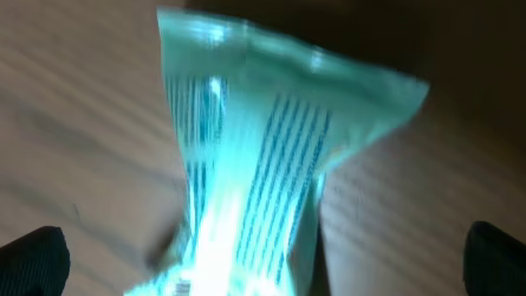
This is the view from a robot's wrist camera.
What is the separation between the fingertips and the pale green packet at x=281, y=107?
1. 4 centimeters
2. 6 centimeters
1
